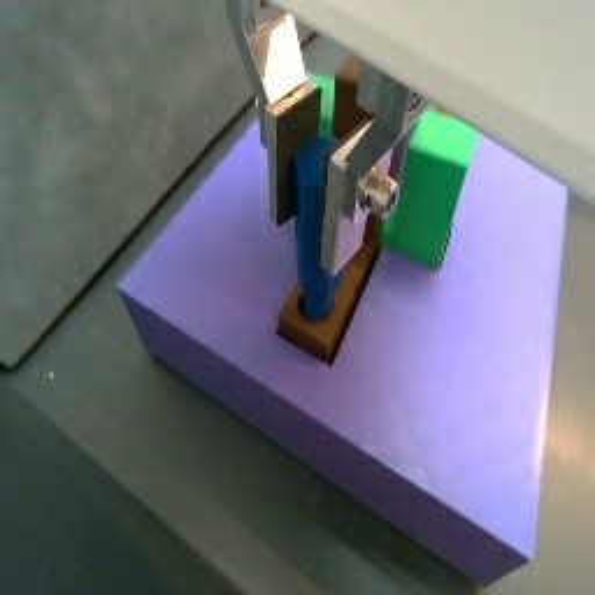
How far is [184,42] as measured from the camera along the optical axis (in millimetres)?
365

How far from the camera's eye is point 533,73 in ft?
0.204

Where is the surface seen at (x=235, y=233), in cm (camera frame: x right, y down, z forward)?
(-3.5, -3.2, 23.7)

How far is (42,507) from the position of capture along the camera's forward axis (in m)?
0.210

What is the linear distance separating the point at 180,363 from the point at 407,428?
0.466 ft

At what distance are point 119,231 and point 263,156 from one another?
0.134 metres

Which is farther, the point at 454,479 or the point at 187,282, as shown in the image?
the point at 187,282

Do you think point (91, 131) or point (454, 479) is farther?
point (91, 131)

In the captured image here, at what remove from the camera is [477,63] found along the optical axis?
0.218ft

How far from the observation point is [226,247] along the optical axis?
0.232m

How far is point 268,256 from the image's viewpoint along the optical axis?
226 mm

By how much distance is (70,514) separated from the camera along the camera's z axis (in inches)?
8.19

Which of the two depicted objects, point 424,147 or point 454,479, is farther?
point 424,147

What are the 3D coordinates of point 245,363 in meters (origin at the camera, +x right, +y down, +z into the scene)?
(-0.023, 0.025, 0.190)

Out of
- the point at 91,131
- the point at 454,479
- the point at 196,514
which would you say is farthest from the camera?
the point at 91,131

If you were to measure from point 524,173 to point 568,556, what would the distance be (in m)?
0.182

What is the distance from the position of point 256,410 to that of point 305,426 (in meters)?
0.036

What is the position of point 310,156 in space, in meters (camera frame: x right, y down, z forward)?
(0.007, -0.040, 0.136)

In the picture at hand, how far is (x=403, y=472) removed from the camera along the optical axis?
0.524ft

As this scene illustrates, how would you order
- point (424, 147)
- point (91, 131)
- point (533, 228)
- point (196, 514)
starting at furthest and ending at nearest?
point (91, 131)
point (533, 228)
point (196, 514)
point (424, 147)

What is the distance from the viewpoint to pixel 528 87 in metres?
0.063

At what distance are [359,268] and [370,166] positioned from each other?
93 mm

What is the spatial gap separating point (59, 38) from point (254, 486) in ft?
0.996
